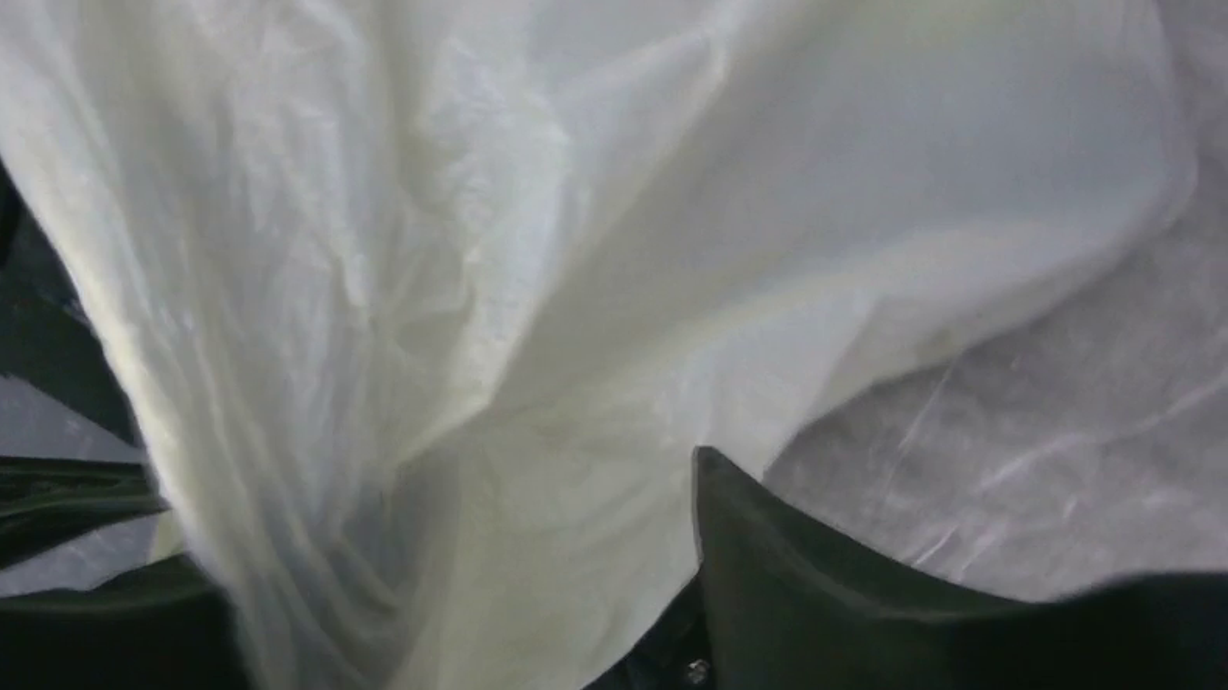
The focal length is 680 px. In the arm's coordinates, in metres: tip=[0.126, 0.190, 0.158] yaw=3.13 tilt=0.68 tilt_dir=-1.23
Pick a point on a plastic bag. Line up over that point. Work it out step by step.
Plastic bag: pixel (493, 247)
Where the gripper would land: (652, 349)
Offset right in the image: about -0.057 m
Offset up in the image: about 0.038 m
Image right, in the arm's axes = (cos(yaw), sin(yaw)) = (cos(3.13), sin(3.13)) = (-1.000, 0.012)
Image up, in the arm's axes = (-sin(yaw), cos(yaw)) = (-0.012, -1.000)
Move = offset right * image right + offset up * image up = -0.057 * (-1.000, 0.012) + 0.038 * (-0.012, -1.000) = (0.057, -0.039) m
Goal = tip + move = (0.126, 0.190) + (0.057, -0.039) = (0.183, 0.151) m
Length of the move = sqrt(0.057^2 + (-0.039)^2) = 0.069 m
Lined up already (within 0.02 m)? 0.069 >= 0.02, so no
